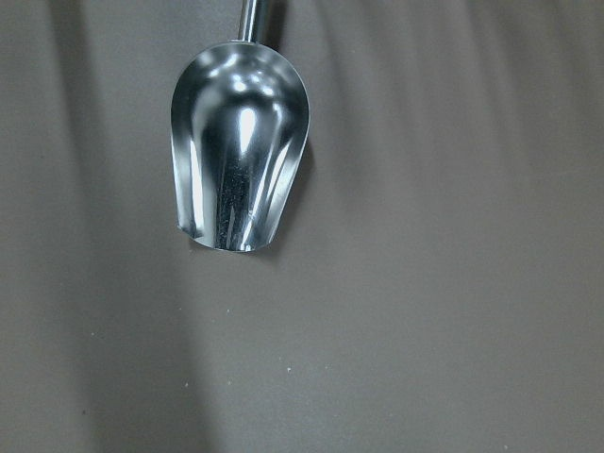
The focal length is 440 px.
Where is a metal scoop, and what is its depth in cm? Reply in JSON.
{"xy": [240, 101], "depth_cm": 30.3}
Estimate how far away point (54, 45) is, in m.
0.331
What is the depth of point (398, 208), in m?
0.345
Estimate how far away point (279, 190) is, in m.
0.314
